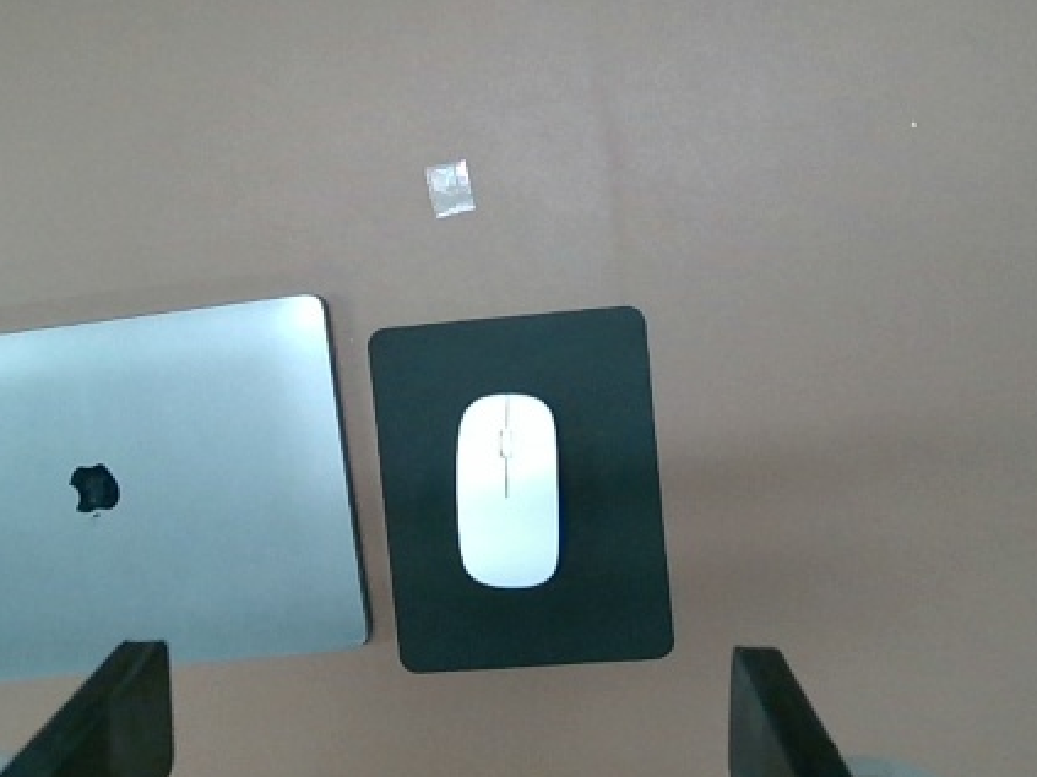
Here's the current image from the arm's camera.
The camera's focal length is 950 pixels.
Q: Within the frame, could more equal-width items be lined up side by side to the right of the silver laptop than to its left?
1. no
2. yes
A: 2
Q: Should a rope on the silver laptop be pulled rightwards to centre it in the frame?
1. no
2. yes
A: 2
